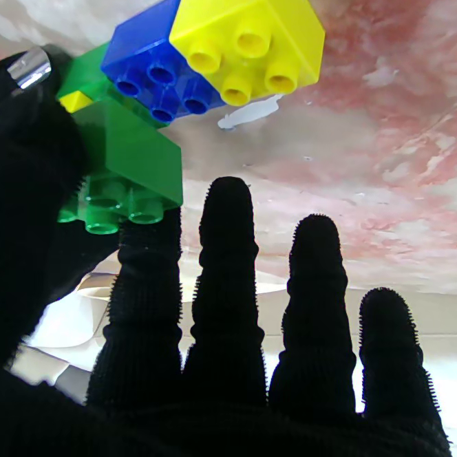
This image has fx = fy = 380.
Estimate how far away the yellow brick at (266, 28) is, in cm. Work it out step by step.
Real size ≈ 3.8 cm
Endpoints: (190, 65), (312, 7)
Apparent size = √((312 - 190)² + (65 - 7)²) = 135 px
Distance from the camera = focal length · real size / apparent size = 380 · 3.8 / 135 = 10.7 cm
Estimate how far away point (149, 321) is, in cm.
12.0
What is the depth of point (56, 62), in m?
0.153
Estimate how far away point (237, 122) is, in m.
0.178
